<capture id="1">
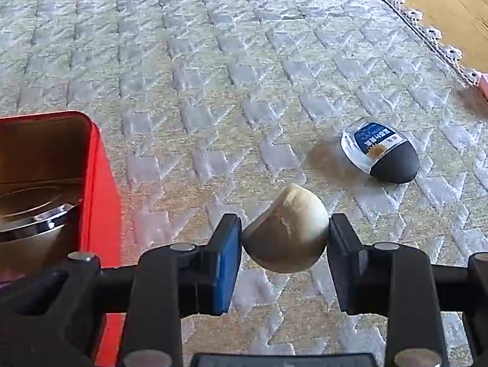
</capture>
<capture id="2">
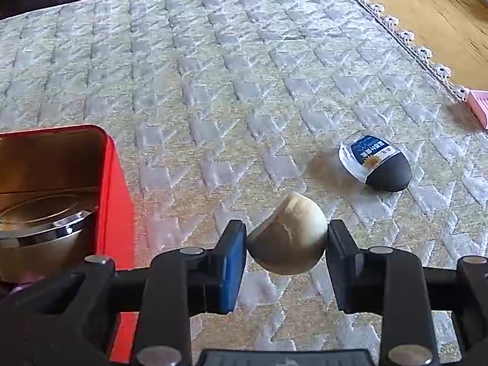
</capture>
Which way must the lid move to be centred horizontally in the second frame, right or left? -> Right
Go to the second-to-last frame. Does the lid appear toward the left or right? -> Left
